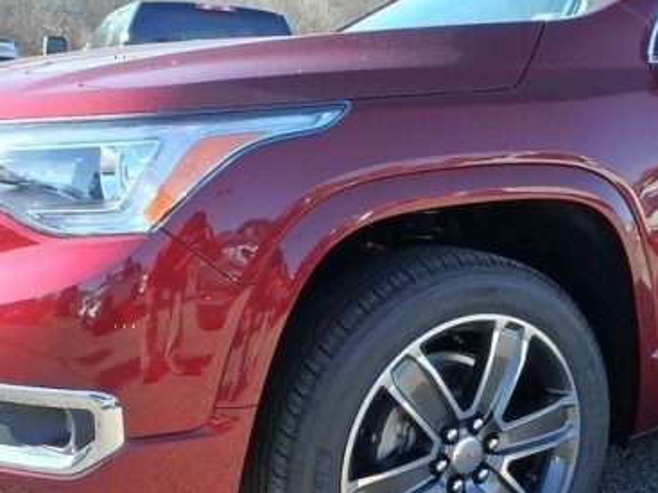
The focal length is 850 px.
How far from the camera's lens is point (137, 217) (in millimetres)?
1694

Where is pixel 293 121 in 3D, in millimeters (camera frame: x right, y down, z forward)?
(-68, -256, 1768)

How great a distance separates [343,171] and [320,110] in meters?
0.14

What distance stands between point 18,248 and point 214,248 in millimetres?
381

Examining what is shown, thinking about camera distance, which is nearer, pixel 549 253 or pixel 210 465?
pixel 210 465

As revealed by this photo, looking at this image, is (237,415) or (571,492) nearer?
(237,415)

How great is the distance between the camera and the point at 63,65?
219cm

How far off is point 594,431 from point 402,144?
925 mm

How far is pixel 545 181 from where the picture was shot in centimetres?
196

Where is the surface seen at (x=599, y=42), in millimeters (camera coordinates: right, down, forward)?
(693, -527, 2099)

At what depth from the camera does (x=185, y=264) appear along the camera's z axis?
167cm

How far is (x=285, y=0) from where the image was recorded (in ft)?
117

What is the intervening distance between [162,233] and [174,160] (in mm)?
148

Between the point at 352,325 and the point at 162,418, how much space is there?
414 mm

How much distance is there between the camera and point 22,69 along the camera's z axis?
2.22 m

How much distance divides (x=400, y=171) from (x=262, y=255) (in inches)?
13.7

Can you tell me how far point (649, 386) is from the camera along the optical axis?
87.2 inches

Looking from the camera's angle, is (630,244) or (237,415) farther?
(630,244)

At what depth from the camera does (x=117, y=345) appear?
1.67 m

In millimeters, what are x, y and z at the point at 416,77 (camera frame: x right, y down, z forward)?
(196, -374, 1878)

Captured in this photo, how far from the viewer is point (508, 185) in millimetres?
1931
